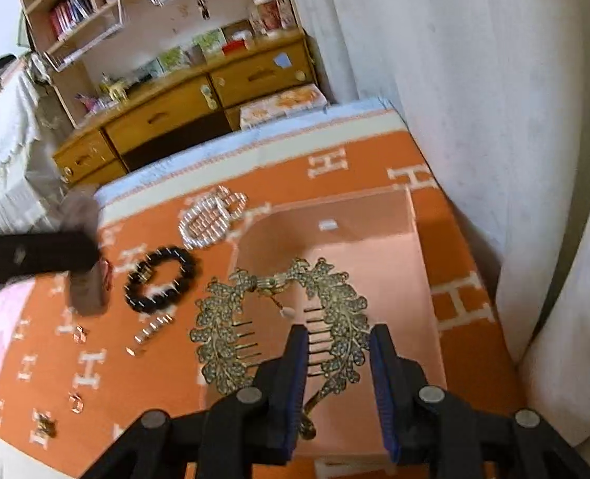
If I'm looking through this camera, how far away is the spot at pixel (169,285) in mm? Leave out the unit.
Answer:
312
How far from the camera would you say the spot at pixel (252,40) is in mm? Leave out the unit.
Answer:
1109
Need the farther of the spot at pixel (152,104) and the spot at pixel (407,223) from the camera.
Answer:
spot at pixel (152,104)
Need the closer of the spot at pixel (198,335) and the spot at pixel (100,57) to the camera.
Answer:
spot at pixel (198,335)
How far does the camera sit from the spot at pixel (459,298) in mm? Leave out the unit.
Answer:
200
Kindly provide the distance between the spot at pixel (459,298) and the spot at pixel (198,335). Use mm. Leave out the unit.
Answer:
172
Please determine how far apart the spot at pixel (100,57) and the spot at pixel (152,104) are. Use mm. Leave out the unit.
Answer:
755
